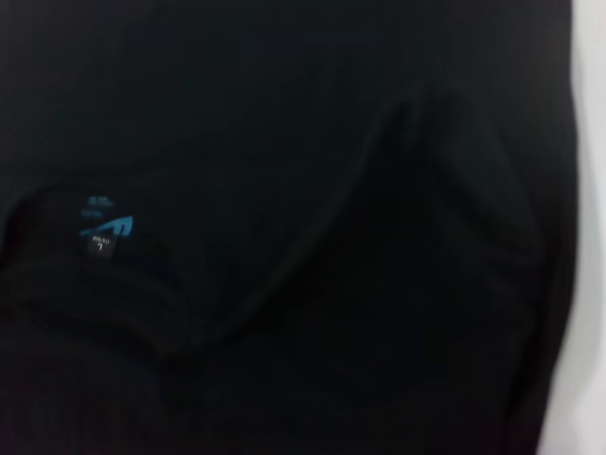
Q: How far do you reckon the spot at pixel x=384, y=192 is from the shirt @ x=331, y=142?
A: 1.7 in.
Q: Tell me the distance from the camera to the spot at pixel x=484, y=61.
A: 10.9 in.
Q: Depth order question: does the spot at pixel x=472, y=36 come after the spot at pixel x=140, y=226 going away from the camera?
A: No.
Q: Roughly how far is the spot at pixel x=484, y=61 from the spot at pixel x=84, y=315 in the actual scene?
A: 9.8 in.
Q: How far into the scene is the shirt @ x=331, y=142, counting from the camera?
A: 11.7 in.
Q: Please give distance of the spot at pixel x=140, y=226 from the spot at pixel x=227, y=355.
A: 4.0 in.
